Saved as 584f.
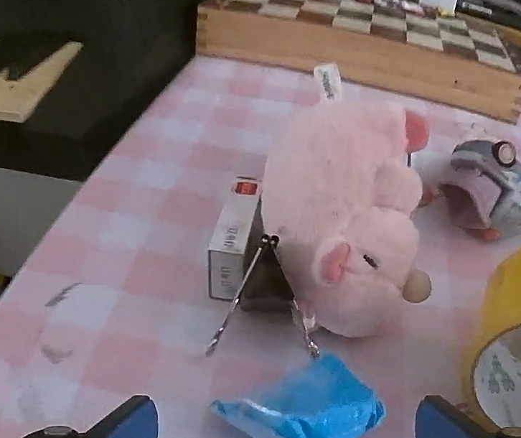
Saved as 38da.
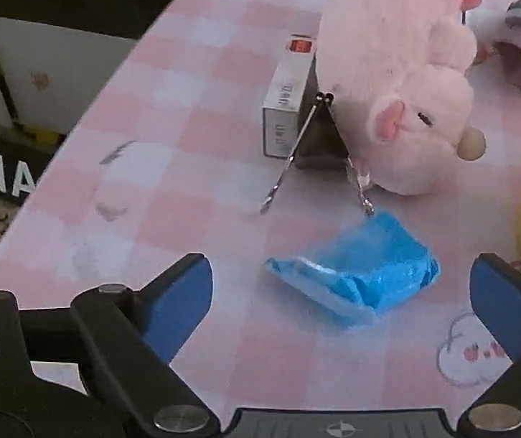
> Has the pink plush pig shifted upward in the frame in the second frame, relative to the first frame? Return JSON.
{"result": "yes"}
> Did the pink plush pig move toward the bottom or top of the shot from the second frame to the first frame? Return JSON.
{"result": "bottom"}
